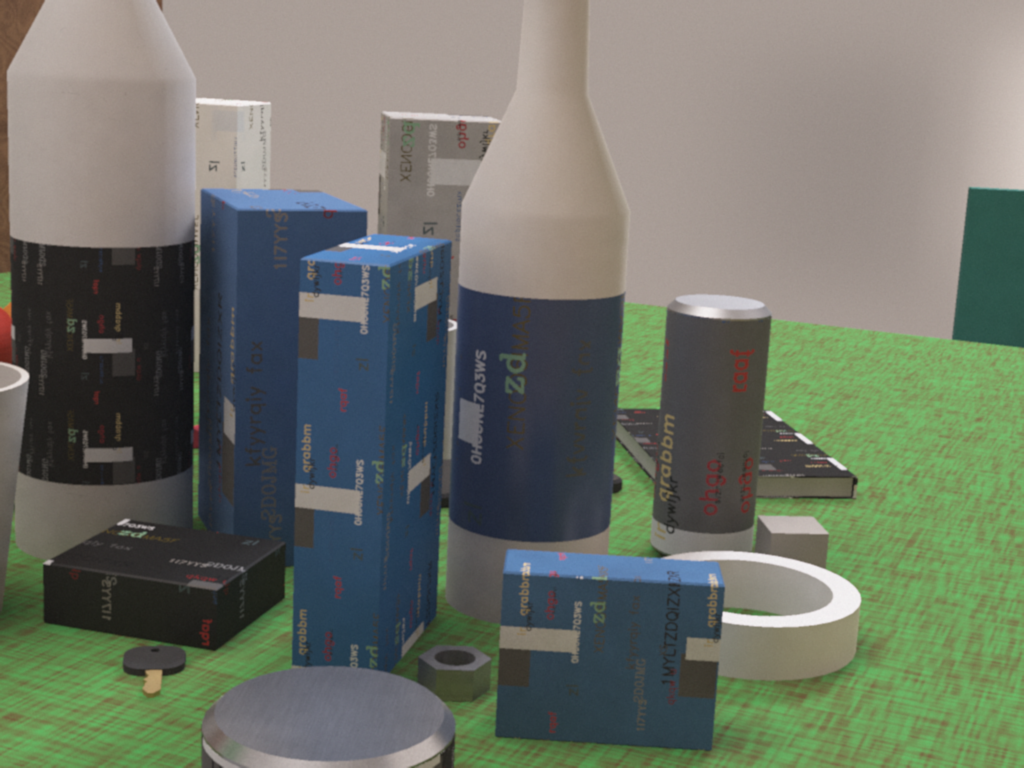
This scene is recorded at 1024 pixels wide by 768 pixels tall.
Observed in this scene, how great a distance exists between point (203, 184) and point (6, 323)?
17.7 centimetres

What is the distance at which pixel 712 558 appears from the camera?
0.749 metres

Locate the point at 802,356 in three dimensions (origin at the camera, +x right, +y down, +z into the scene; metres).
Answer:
(0.256, -0.024, 1.394)

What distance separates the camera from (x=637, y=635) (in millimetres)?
589

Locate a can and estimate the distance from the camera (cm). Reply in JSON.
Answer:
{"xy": [710, 424], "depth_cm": 79.1}

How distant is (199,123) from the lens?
1165 millimetres

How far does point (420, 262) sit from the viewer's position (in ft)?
2.104

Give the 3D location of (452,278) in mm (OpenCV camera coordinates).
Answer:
(-38, -68, 1024)

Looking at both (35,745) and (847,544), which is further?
(847,544)

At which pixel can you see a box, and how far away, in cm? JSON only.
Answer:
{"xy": [369, 449], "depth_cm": 61.8}

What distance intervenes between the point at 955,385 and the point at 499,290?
717 millimetres

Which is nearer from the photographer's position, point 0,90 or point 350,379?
point 350,379

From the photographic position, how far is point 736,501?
80.3 cm

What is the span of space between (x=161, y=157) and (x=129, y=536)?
0.177m

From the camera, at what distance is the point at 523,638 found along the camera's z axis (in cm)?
59.1

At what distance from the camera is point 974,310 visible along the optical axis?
1988 millimetres

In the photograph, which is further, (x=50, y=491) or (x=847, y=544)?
(x=847, y=544)

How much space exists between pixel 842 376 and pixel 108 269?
29.13 inches

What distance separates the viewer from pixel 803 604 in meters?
0.738
